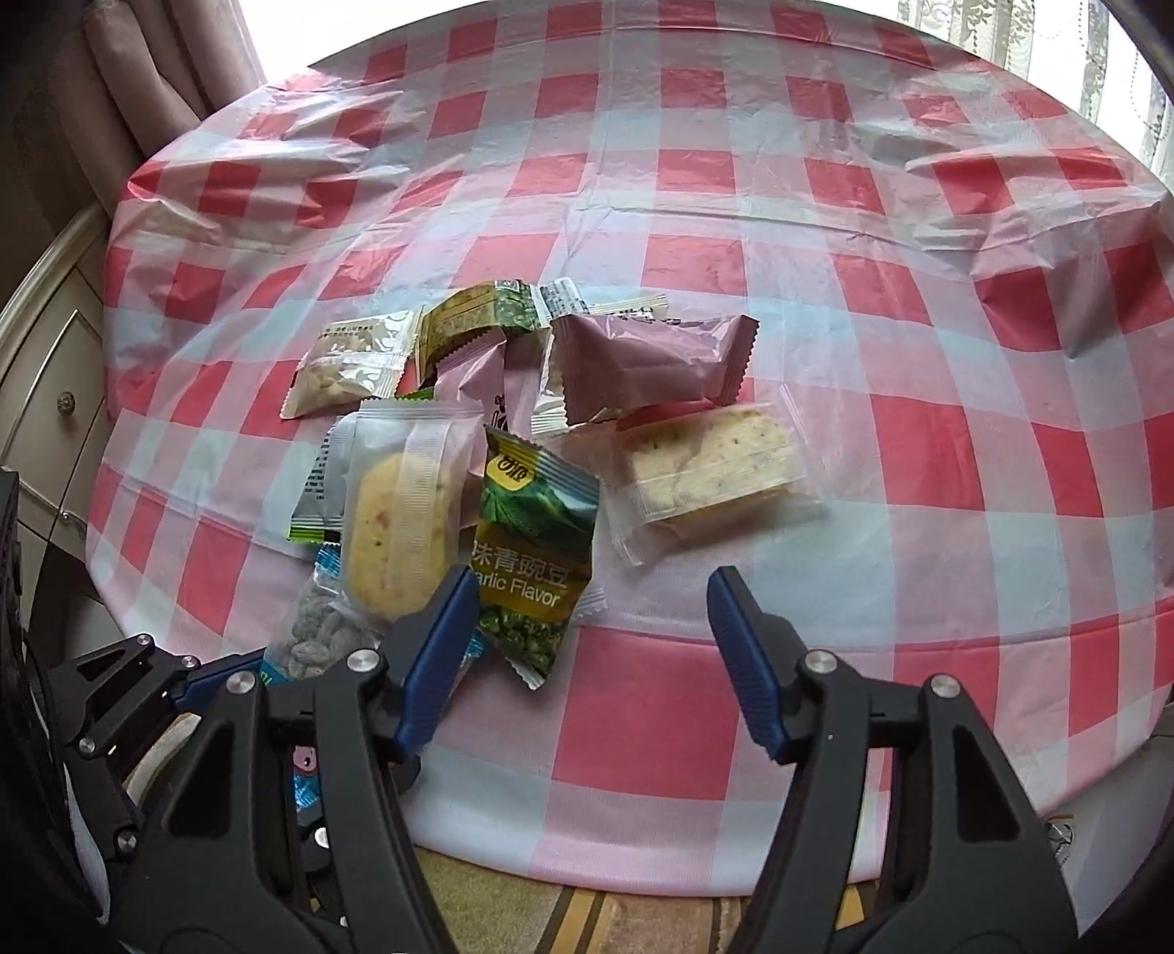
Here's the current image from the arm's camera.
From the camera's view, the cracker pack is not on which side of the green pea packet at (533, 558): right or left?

Left

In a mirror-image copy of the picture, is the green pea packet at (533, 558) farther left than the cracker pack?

No

